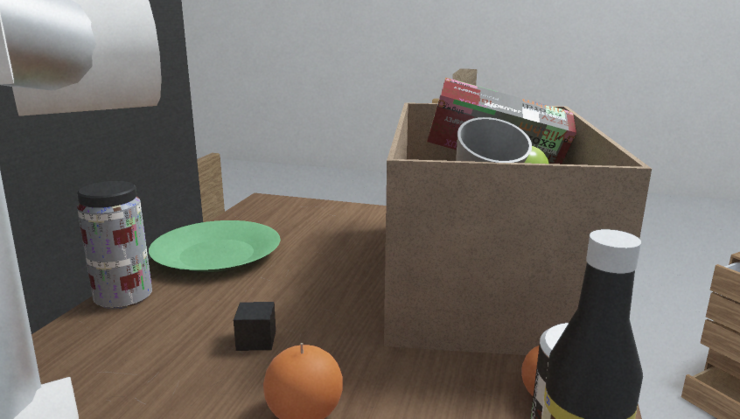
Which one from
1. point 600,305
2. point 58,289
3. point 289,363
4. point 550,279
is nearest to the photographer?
point 600,305

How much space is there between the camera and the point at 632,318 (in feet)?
7.65

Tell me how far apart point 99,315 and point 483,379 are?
0.48 metres

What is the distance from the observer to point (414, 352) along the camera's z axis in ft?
2.12

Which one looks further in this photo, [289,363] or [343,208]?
[343,208]

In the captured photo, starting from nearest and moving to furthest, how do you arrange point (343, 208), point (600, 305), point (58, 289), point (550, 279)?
point (600, 305), point (550, 279), point (58, 289), point (343, 208)

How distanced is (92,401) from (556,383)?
44.3 cm

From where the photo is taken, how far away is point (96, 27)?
1.380ft

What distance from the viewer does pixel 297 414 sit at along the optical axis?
50.3 centimetres

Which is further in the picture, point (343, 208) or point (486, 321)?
point (343, 208)

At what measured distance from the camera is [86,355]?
637mm

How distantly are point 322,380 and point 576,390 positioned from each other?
0.23 metres

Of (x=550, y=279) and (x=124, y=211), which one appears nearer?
(x=550, y=279)

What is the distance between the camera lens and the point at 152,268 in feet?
2.78

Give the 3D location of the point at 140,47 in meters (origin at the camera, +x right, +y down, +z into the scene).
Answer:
(-0.175, -0.123, 0.437)

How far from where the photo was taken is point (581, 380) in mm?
368

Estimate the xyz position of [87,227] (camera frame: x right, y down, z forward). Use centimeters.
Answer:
(-34.3, 2.2, 69.5)

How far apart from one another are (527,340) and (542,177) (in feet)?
0.62

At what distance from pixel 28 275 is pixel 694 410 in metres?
1.88

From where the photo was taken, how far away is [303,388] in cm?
50.0

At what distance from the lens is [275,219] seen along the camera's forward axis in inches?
41.21

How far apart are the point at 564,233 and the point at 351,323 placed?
0.910ft

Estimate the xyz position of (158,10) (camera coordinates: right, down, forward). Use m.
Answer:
(-0.390, -0.367, 1.056)
